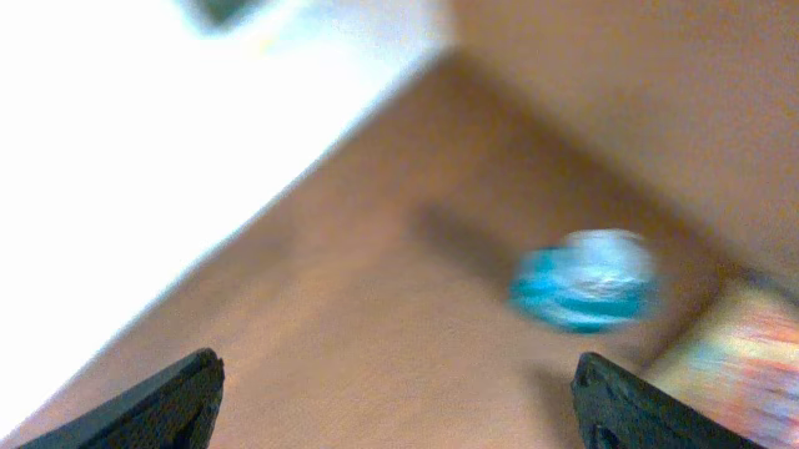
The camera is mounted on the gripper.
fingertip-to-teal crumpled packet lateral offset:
15 cm to the right
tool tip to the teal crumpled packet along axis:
21 cm
